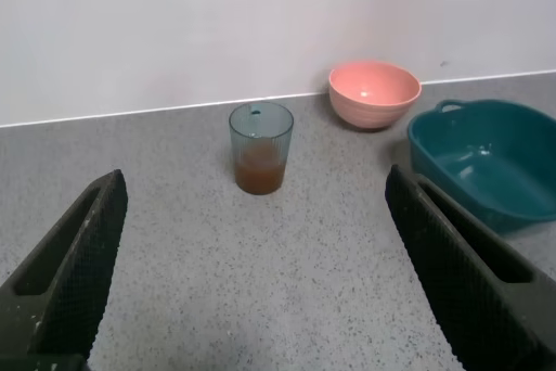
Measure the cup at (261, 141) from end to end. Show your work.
Physical size ≈ 13.0 cm
Endpoints: (261, 102), (261, 194)
Apparent size = 194 - 102 = 92 px
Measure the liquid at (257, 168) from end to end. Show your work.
Physical size ≈ 6.9 cm
Endpoints: (234, 168), (284, 168)
Apparent size = 284 - 234 = 50 px
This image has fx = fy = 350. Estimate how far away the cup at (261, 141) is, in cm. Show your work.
Distance = focal length · physical size / apparent size = 350 · 13.0 / 92 = 49.5 cm
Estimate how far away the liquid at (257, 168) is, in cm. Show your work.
Distance = focal length · physical size / apparent size = 350 · 6.9 / 50 = 48.3 cm
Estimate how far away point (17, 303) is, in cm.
7.2
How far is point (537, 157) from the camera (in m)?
0.48
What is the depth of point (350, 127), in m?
0.62
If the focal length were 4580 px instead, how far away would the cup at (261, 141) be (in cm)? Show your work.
Distance = focal length · physical size / apparent size = 4580 · 13.0 / 92 = 647.2 cm
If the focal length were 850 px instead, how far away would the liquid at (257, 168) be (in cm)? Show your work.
Distance = focal length · physical size / apparent size = 850 · 6.9 / 50 = 117.3 cm
